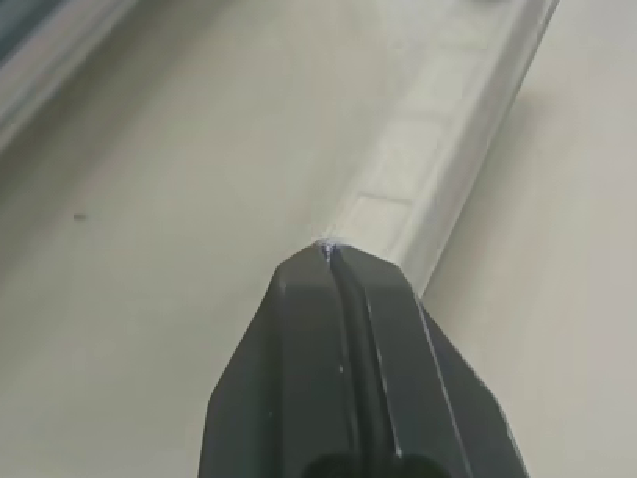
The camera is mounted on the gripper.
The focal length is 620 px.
Q1. distance camera the spot at pixel x=501, y=450
Give it in mm. Roughly is fine. Digits only.
A1. 62

Q2. How much distance separates the camera from the spot at pixel x=440, y=97 in mm? Roughly is fine. Digits only.
A2. 173

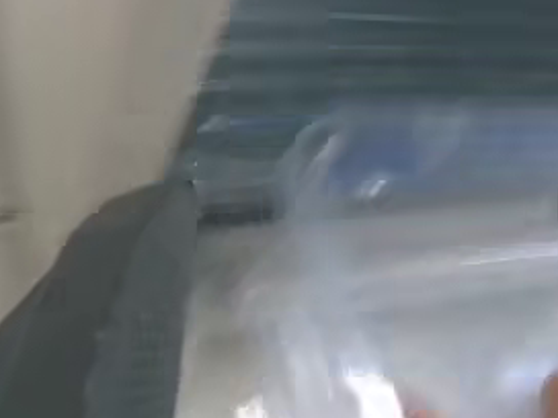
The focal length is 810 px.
Q3. distance camera the spot at pixel x=85, y=263
Give it in mm. Roughly is fine. Digits only.
A3. 75

Q4. How much distance separates the camera from the spot at pixel x=183, y=193 in mm? Roughly is fine. Digits only.
A4. 93

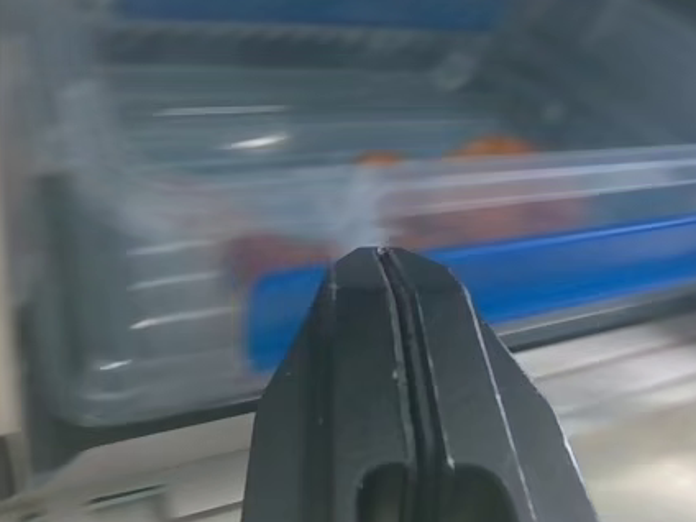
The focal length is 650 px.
Q5. distance camera the spot at pixel x=279, y=476
Give it in mm. Roughly is fine. Digits only.
A5. 62

Q6. How much distance separates the camera from the spot at pixel x=430, y=304 in mm? Roughly is fine. Digits only.
A6. 76

